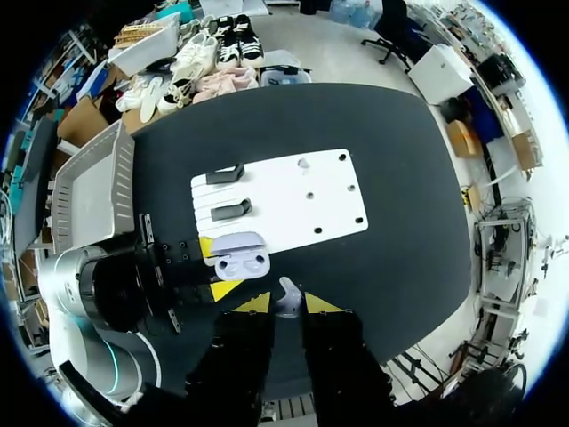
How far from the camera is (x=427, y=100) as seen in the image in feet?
4.17

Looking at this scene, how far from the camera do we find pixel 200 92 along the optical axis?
0.51m

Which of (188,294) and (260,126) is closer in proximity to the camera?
(188,294)

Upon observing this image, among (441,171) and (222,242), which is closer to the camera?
(222,242)

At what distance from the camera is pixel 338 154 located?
12.97 inches

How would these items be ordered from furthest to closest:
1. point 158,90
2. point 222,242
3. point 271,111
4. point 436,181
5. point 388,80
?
point 388,80
point 158,90
point 436,181
point 271,111
point 222,242

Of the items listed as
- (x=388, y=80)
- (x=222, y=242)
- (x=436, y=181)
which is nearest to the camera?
(x=222, y=242)

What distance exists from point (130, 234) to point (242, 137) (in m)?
0.31

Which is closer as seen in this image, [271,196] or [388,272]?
[271,196]

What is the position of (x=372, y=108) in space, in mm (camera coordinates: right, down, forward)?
(203, -276, 358)

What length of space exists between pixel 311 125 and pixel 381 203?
209 millimetres

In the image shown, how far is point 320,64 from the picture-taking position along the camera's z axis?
1199 millimetres

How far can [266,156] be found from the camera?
0.32 m

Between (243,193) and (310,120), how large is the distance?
20.1 cm

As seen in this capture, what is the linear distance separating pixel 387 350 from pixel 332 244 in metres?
0.31

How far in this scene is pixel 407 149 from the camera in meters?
0.36

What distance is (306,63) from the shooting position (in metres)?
1.18

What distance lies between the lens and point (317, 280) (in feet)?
1.05

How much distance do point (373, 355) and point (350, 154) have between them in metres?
0.45

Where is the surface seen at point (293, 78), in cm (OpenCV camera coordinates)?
(3.4, -90.7, 92.1)

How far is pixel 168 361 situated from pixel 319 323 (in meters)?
0.44

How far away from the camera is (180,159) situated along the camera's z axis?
1.010 feet

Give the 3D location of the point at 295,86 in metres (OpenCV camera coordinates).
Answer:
(0.016, -0.308, 0.342)
